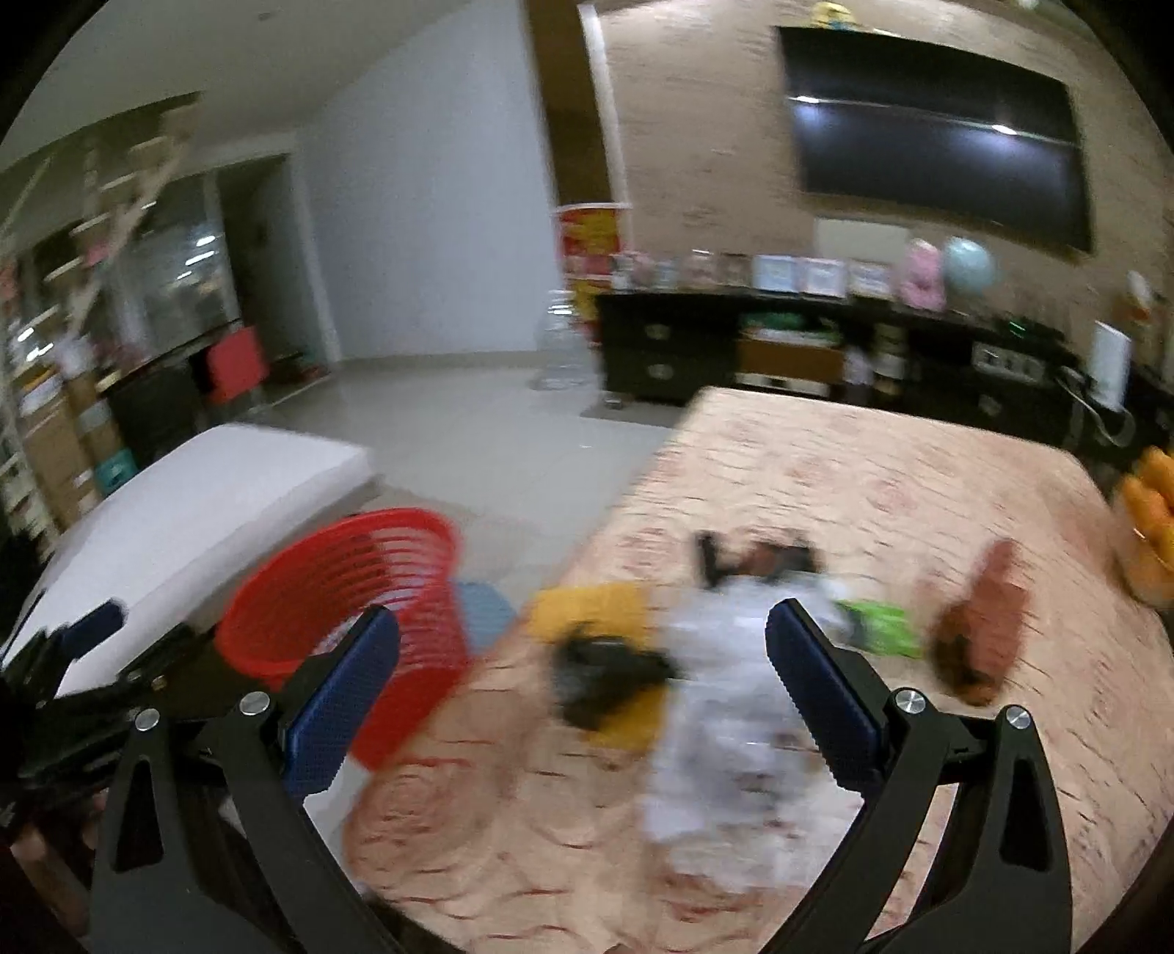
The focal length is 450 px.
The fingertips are 15.3 centimeters off the table.
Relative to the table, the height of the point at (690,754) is 4.9 centimeters.
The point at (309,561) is 3.6 centimeters above the table.
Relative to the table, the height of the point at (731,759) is 5.0 centimeters.
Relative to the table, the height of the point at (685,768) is 4.3 centimeters.
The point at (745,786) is 4.0 centimeters above the table.
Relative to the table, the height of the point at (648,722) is 1.9 centimeters.
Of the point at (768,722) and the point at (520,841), the point at (768,722) is higher.
